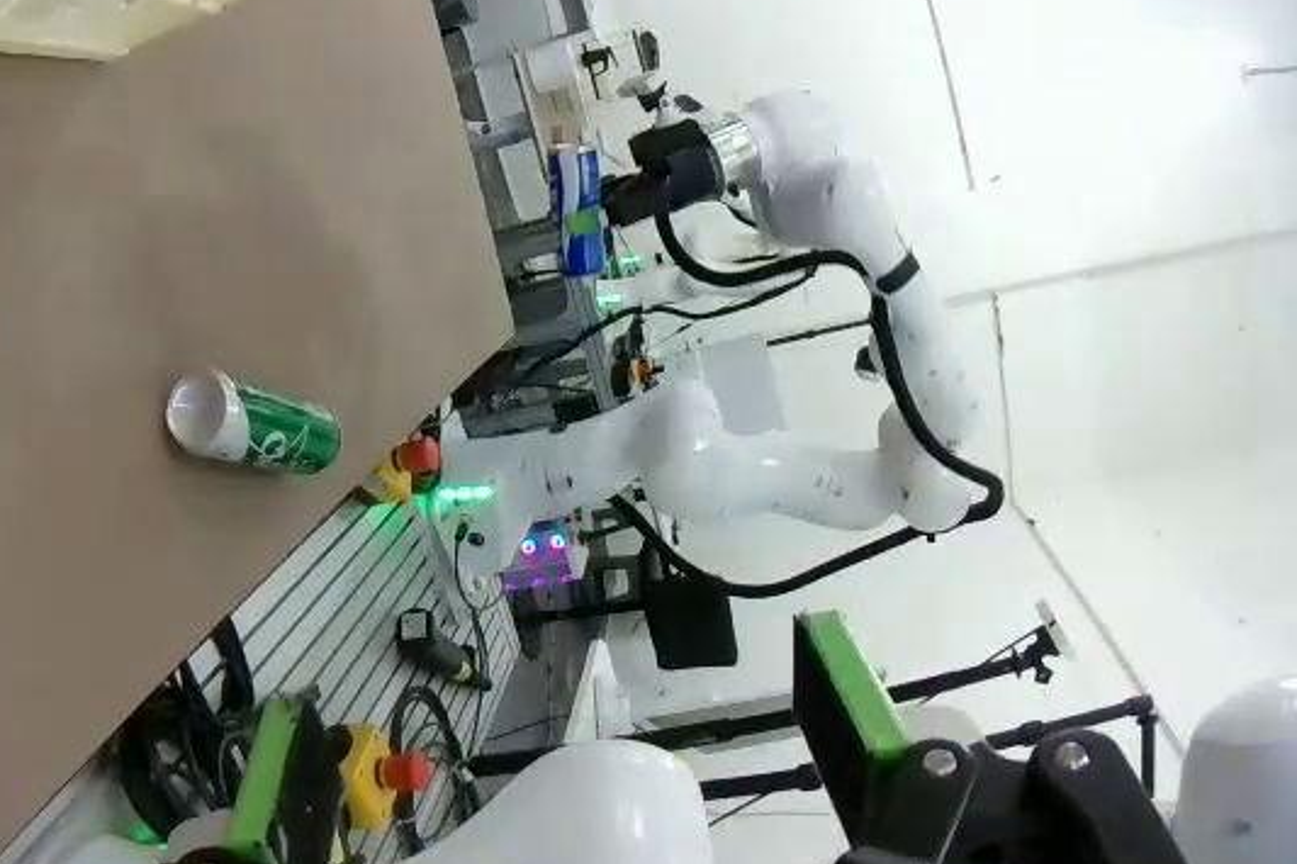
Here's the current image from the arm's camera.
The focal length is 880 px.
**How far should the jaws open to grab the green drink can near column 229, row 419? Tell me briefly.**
I'd estimate 45 mm.

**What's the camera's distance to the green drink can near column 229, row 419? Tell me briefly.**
The green drink can near column 229, row 419 sits about 488 mm away.

